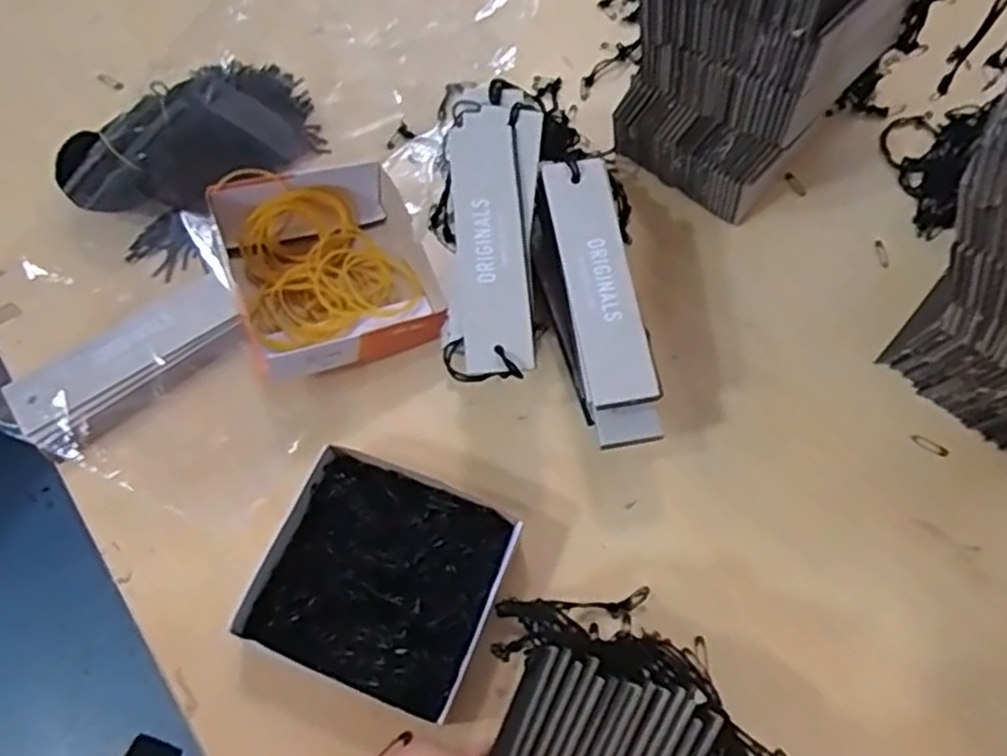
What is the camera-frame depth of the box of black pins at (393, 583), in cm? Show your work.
Opposite edges: (278, 534), (483, 626)
Real size across the line of sight ~ 10.7 cm
Apparent size = sqrt((483 - 278)**2 + (626 - 534)**2) = 225 px
Focal length ~ 750 px
Depth = focal length * real size / apparent size = 750 * 10.7 / 225 = 35.7 cm
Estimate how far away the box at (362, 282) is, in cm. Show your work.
Opposite edges: (301, 172), (354, 363)
Real size across the line of sight ~ 10.8 cm
Apparent size = sqrt((354 - 301)**2 + (363 - 172)**2) = 198 px
Depth = focal length * real size / apparent size = 750 * 10.8 / 198 = 40.9 cm
